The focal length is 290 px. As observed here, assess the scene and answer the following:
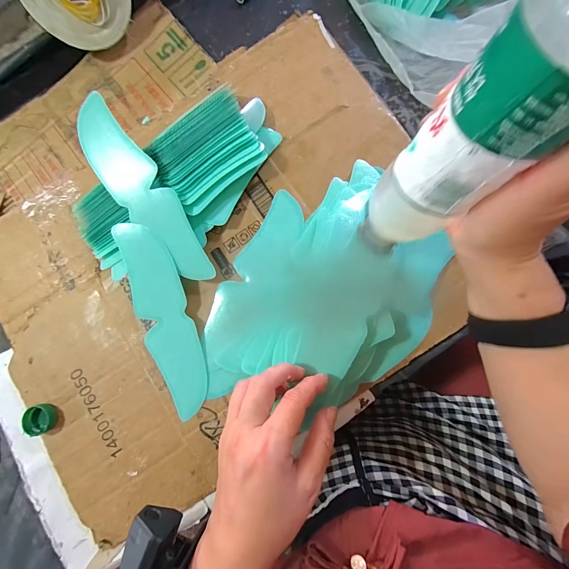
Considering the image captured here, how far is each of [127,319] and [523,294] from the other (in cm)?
37.1

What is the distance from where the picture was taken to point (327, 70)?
34.8 cm

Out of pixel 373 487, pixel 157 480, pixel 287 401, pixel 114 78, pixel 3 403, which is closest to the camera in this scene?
pixel 287 401

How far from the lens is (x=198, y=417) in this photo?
0.32 m

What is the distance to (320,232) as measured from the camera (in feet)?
0.95

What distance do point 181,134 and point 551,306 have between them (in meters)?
0.36

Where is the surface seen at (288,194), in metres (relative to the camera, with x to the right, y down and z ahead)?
(0.005, -0.103, 0.328)

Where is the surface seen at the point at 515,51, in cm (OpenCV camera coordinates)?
(8.8, -8.8, 10.9)

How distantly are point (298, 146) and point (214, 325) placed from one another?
22.6 centimetres

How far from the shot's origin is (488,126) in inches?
5.01

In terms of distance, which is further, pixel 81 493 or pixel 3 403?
pixel 3 403

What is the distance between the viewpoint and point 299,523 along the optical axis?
20.4cm

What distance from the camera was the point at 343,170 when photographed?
324mm

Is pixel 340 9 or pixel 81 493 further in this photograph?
pixel 340 9

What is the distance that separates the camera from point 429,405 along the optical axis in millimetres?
409

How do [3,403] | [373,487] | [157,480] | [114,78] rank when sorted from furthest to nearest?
[114,78] > [3,403] > [157,480] > [373,487]

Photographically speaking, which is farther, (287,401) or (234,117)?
(234,117)

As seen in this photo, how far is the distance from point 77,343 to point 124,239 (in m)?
0.14

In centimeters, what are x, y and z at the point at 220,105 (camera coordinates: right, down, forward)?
(-6.9, -19.4, 31.1)

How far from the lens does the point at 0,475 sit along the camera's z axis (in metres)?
0.34

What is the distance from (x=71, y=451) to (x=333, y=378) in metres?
0.31

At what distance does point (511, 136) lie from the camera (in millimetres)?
126

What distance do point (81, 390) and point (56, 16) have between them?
0.45 m
